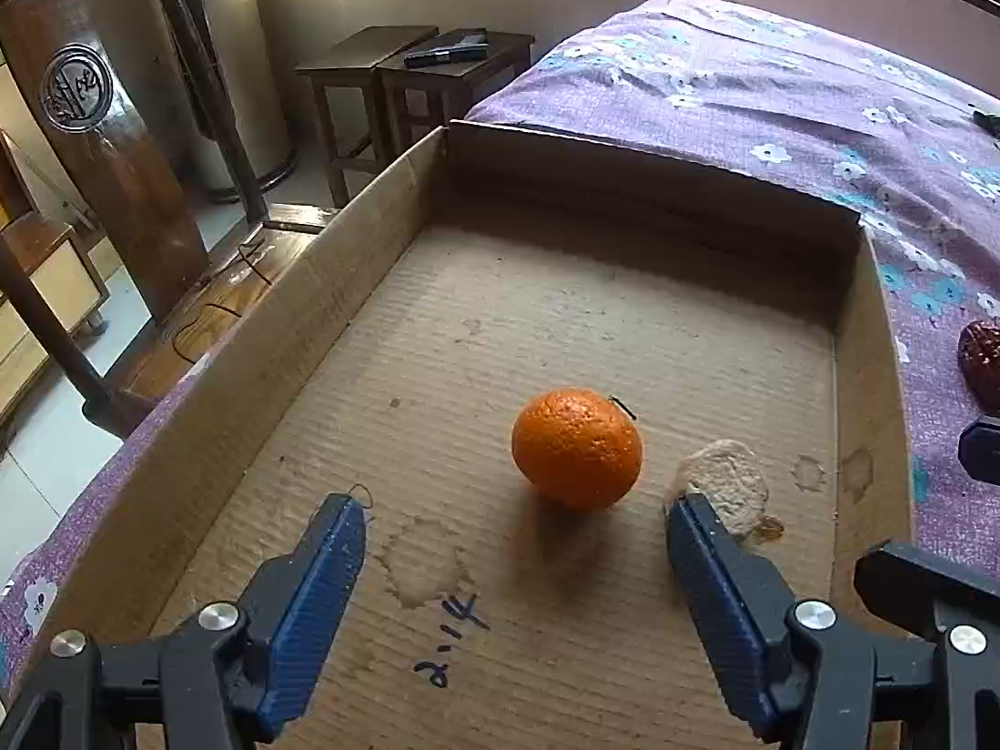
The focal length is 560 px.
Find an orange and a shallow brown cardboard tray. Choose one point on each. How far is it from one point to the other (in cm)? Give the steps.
Orange: at (576, 446), depth ≈ 14.4 cm
Shallow brown cardboard tray: at (506, 265), depth ≈ 23.7 cm
Gap in the image plane ≈ 6.5 cm
Depth gap = 23.7 - 14.4 = 9.3 cm
Total distance = √(gap in the image plane² + depth gap²) = √(6.5² + 9.3²) = 11.3 cm
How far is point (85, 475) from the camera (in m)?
1.02
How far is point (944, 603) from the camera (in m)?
0.07
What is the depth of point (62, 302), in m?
1.13
